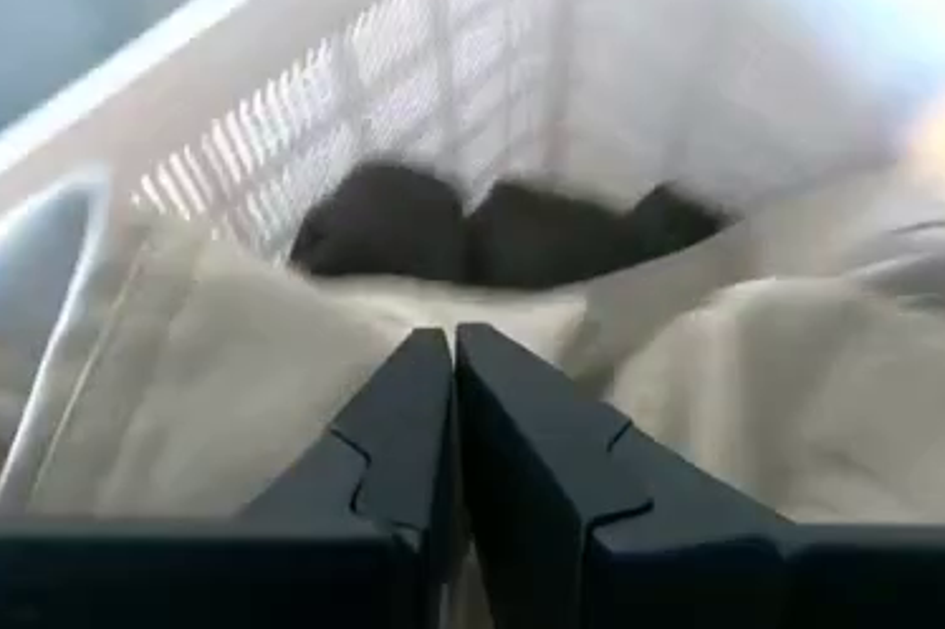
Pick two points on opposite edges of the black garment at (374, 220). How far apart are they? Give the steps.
Actual span ≈ 3.9 cm
Edge pixels: (303, 217), (462, 224)
Span in the image = sqrt((462 - 303)^2 + (224 - 217)^2) = 159 px
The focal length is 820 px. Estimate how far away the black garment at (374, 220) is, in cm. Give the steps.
Depth = focal length * actual span / span in the image = 820 * 3.9 / 159 = 20.1 cm
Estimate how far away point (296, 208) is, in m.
0.215
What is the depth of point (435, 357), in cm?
9.1
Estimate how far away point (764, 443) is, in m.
0.135
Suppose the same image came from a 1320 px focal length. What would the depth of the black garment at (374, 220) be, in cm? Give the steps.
Depth = focal length * actual span / span in the image = 1320 * 3.9 / 159 = 32.4 cm
